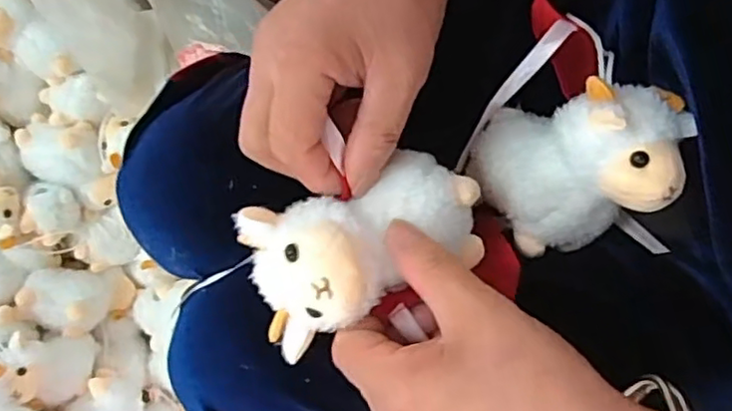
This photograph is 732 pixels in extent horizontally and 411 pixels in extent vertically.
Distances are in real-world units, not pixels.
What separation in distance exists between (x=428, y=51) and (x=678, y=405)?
179mm

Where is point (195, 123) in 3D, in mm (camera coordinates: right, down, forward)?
(-91, -44, 345)

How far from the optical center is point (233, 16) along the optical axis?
59.3 cm

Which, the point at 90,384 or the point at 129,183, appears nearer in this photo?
the point at 129,183

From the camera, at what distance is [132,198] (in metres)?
0.349

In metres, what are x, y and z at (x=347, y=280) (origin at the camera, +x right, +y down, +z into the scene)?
(-0.008, 0.031, 0.267)

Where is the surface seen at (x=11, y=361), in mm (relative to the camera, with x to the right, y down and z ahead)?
(-337, 148, 613)

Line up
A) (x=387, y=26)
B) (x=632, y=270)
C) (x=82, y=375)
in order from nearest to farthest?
(x=387, y=26) → (x=632, y=270) → (x=82, y=375)

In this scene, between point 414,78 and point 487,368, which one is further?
point 414,78

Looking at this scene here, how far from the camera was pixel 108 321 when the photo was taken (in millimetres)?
725

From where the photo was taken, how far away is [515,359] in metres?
0.248

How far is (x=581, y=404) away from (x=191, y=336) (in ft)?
0.668

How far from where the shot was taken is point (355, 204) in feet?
0.971

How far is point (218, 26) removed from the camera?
0.593 m

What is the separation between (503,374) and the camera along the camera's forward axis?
0.804 ft

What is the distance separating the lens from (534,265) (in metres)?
0.353

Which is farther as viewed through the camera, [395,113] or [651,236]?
[651,236]

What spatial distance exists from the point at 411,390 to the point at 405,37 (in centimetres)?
14.7

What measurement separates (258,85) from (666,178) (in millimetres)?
188

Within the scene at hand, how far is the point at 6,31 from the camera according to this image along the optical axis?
617 millimetres

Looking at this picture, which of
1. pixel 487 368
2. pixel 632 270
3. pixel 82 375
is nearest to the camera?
pixel 487 368

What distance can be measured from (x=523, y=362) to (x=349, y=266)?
0.257 ft

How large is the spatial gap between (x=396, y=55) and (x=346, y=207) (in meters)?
0.070
